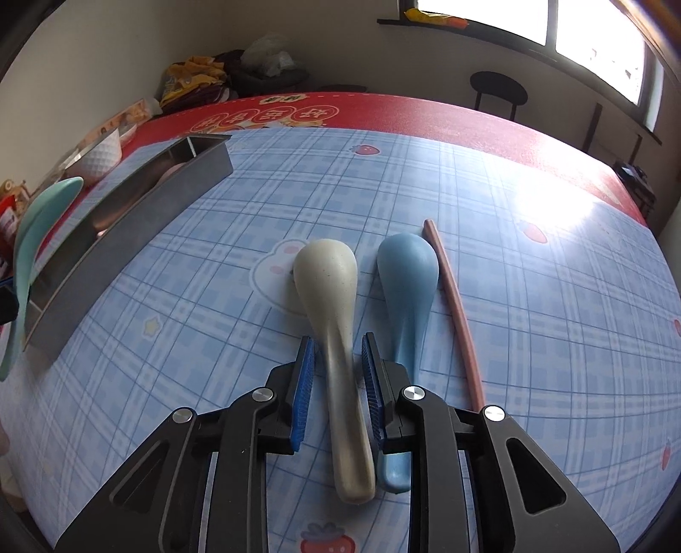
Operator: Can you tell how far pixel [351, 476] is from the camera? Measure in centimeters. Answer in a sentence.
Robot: The distance between the lens and pixel [351, 476] is 8.3 centimeters.
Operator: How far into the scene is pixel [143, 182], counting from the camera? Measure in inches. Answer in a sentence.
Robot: From the viewpoint of this photo, pixel [143, 182] is 8.7 inches away.
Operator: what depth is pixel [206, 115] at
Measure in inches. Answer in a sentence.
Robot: Pixel [206, 115] appears at a camera distance of 16.6 inches.
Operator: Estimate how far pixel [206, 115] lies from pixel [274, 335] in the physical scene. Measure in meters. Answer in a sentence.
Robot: The segment joining pixel [274, 335] and pixel [206, 115] has a length of 0.529 meters.
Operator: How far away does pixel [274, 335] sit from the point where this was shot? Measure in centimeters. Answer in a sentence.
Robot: Pixel [274, 335] sits 13.6 centimeters from the camera.
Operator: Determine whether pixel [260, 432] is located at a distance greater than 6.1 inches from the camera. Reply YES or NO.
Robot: NO
